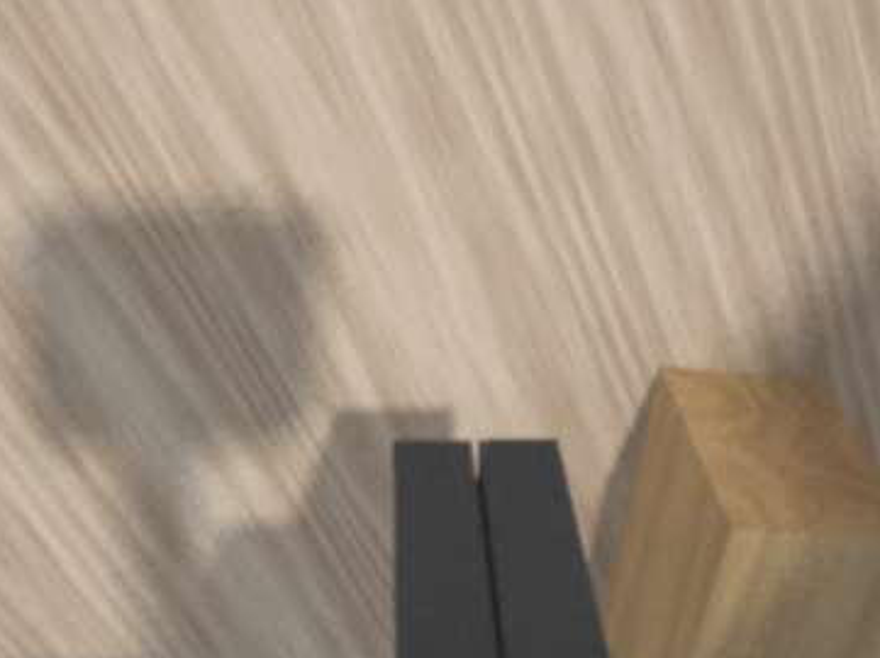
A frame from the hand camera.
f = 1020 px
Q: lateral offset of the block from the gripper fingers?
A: right 1.7 inches
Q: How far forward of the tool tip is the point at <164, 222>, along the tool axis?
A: ~1.8 inches
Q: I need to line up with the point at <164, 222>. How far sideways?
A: left 2.0 inches
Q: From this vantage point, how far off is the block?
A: ~6.0 inches
